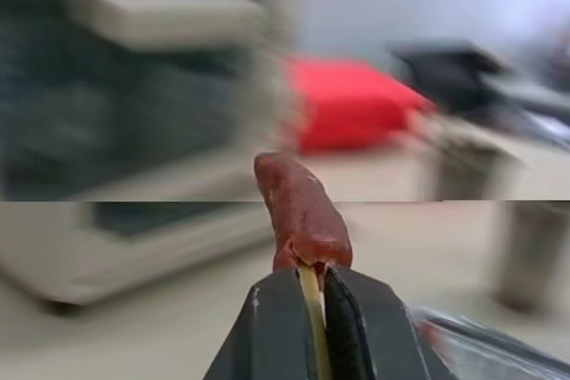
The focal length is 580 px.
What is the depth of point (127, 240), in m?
0.35
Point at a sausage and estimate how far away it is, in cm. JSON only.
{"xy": [312, 236], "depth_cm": 11.1}
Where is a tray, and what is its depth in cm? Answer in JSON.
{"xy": [507, 374], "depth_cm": 32.3}
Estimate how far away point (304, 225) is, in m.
0.12
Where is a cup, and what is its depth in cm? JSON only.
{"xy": [542, 228], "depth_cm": 40.1}
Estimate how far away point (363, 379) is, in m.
0.07
